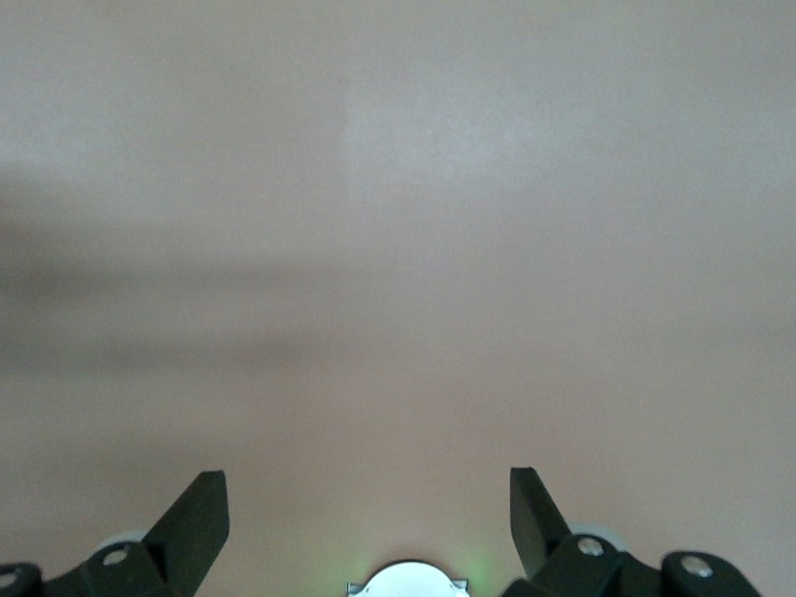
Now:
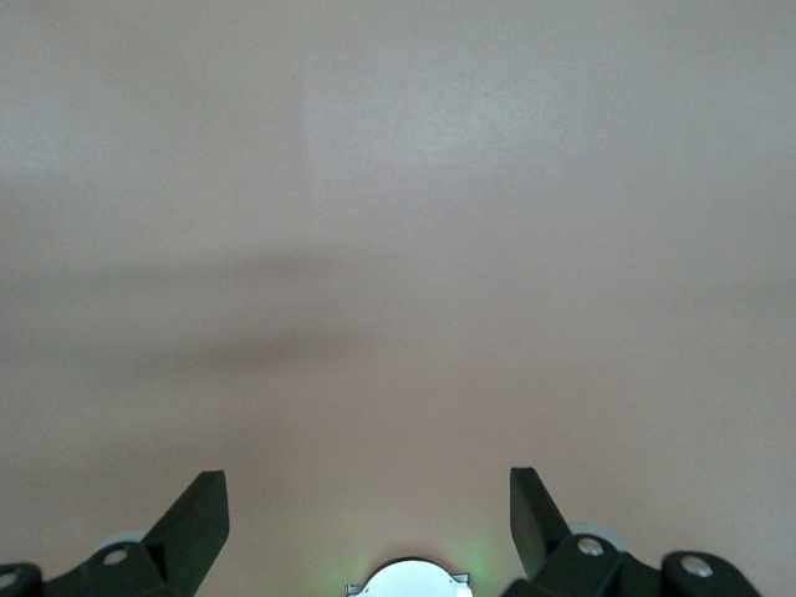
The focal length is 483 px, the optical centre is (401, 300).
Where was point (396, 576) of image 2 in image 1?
[396, 577]
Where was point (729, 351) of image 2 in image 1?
[734, 376]
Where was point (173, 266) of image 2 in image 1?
[206, 255]
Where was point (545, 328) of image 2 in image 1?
[560, 341]
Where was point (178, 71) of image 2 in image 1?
[230, 68]
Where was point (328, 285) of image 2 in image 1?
[355, 284]
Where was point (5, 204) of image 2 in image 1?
[51, 183]
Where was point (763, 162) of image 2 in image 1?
[777, 196]
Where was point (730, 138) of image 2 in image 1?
[748, 172]
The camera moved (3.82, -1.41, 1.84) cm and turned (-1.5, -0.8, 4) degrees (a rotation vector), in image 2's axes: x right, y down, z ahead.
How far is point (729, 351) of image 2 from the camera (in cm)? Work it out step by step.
Same point in image 1: (734, 376)
Lens distortion: small
With the camera's turn undone = (734, 376) rotated by (1.5, 0.8, -4) degrees = (747, 340)
Disparity in x = 747 - 729 = 18 px
Pixels from centre = 747 - 401 = 346 px
Depth = (focal length · move right - pixels from centre · move ahead) / disparity = (483 · 3.82 - 346 · 1.84) / 18 = (1845.06 - 636.64) / 18 = 1208.42 / 18 = 67.1 cm
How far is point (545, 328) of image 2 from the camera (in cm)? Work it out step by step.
Same point in image 1: (560, 341)
Lens distortion: small
With the camera's turn undone = (560, 341) rotated by (1.5, 0.8, -4) degrees = (569, 317)
Disparity in x = 569 - 545 = 24 px
Pixels from centre = 569 - 401 = 168 px
Depth = (focal length · move right - pixels from centre · move ahead) / disparity = (483 · 3.82 - 168 · 1.84) / 24 = (1845.06 - 309.12) / 24 = 1535.94 / 24 = 64.0 cm
